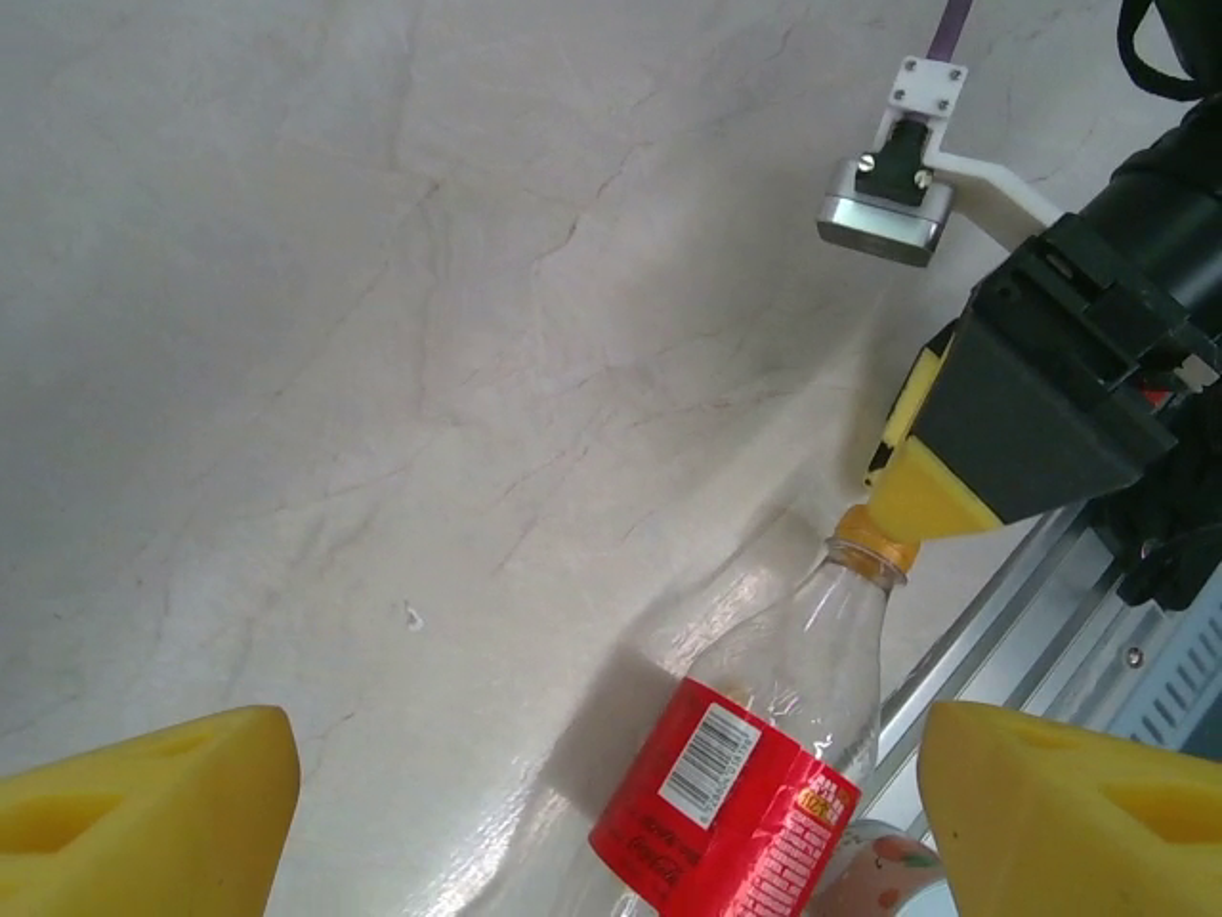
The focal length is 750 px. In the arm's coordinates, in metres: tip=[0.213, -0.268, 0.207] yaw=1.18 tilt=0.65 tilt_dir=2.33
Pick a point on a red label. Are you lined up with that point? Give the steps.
Red label: pixel (722, 822)
Going straight down, the gripper lands at: (451, 625)
Gap right in the picture ≈ 0.074 m
Gap up in the picture ≈ -0.056 m
Picture right, in the arm's axes = (cos(yaw), sin(yaw)) = (cos(1.18), sin(1.18)) = (0.381, 0.925)
Picture up, in the arm's axes = (-sin(yaw), cos(yaw)) = (-0.925, 0.381)
Move = gap right × picture right + gap up × picture up = 0.074 × (0.381, 0.925) + (-0.056) × (-0.925, 0.381) = (0.080, 0.047) m
Goal = tip + move = (0.213, -0.268) + (0.080, 0.047) = (0.293, -0.221) m
Distance to move = √(0.080² + 0.047²) = 0.093 m
Lined up (within 0.02 m)? 0.093 ≥ 0.02, so no
